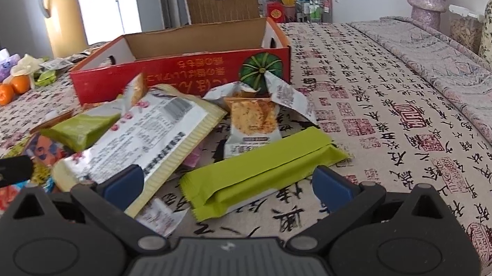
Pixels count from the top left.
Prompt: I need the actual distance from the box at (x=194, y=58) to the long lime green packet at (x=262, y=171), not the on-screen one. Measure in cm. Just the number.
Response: 17.9

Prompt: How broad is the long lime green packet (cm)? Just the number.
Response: 3.9

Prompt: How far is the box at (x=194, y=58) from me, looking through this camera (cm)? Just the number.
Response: 31.8

